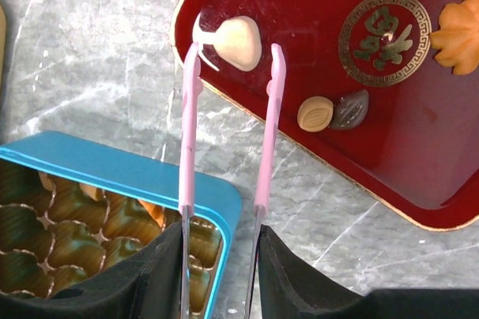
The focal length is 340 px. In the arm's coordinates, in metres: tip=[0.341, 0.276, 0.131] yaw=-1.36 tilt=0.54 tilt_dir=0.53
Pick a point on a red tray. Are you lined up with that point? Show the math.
Red tray: pixel (398, 167)
Going straight down, the gripper lands at: (256, 158)
Error right in the image ≈ 0.102 m
Error up in the image ≈ -0.002 m
Image right, in the arm's axes = (cos(yaw), sin(yaw)) = (cos(-1.36), sin(-1.36)) = (0.209, -0.978)
Image up, in the arm's axes = (-sin(yaw), cos(yaw)) = (0.978, 0.209)
Move = error right * image right + error up * image up = 0.102 * (0.209, -0.978) + (-0.002) * (0.978, 0.209) = (0.019, -0.100) m
New position = tip + move = (0.341, 0.276) + (0.019, -0.100) = (0.360, 0.176) m
Distance to move = sqrt(0.019^2 + (-0.100)^2) = 0.102 m
Lined up (within 0.02 m)? 0.102 >= 0.02, so no
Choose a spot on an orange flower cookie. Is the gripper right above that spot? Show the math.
Orange flower cookie: pixel (471, 34)
Going straight down, the gripper lands at: (256, 158)
Error right in the image ≈ 0.124 m
Error up in the image ≈ 0.084 m
Image right, in the arm's axes = (cos(yaw), sin(yaw)) = (cos(-1.36), sin(-1.36)) = (0.209, -0.978)
Image up, in the arm's axes = (-sin(yaw), cos(yaw)) = (0.978, 0.209)
Move = error right * image right + error up * image up = 0.124 * (0.209, -0.978) + 0.084 * (0.978, 0.209) = (0.108, -0.104) m
New position = tip + move = (0.341, 0.276) + (0.108, -0.104) = (0.449, 0.172) m
Distance to move = sqrt(0.108^2 + (-0.104)^2) = 0.150 m
Lined up (within 0.02 m)? 0.150 >= 0.02, so no
